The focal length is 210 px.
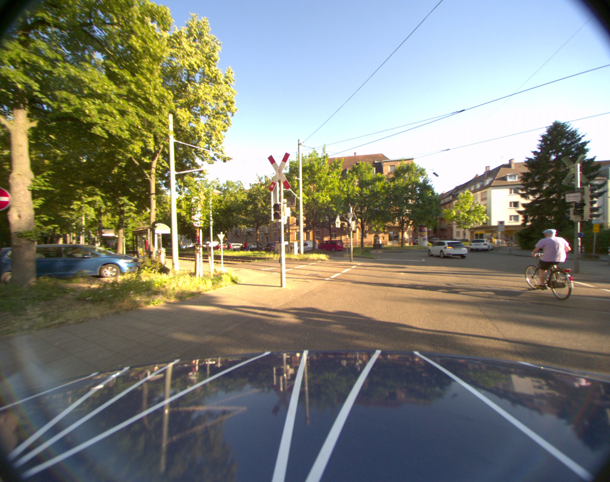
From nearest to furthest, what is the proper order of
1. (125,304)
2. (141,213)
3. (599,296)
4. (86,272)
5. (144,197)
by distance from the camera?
(125,304), (599,296), (86,272), (141,213), (144,197)

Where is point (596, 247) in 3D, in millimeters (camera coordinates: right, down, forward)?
(26547, 341, 19603)

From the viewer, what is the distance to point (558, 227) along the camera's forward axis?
2318cm

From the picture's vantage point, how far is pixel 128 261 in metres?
10.0

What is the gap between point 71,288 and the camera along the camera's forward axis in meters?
7.30

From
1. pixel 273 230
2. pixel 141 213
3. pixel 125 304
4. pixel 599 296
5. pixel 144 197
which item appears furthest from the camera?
pixel 273 230

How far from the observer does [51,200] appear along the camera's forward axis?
13627 millimetres

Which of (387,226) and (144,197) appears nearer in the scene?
(144,197)

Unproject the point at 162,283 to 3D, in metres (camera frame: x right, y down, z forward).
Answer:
(-4.74, 1.33, 7.07)

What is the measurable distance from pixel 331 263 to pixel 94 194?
15433mm

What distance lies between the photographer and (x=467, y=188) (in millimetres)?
55100

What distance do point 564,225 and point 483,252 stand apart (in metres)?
8.78

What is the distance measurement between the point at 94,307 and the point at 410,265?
13733 mm

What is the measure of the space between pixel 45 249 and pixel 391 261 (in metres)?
18.3

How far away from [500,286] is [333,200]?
694 inches

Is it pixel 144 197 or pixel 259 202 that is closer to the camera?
pixel 144 197

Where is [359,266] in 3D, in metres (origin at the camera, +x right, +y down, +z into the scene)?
(3.26, 1.40, 13.12)

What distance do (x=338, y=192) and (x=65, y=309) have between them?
2274 cm

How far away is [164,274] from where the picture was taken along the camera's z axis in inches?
392

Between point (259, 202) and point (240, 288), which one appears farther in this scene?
point (259, 202)

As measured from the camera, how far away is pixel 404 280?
8.65m

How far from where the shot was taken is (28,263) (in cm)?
663

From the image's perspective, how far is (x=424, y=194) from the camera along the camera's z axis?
104ft
